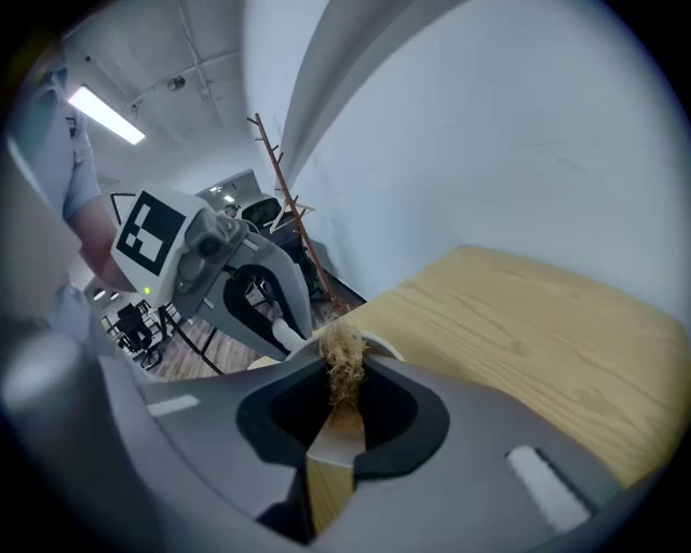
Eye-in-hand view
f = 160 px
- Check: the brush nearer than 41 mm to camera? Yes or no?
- No
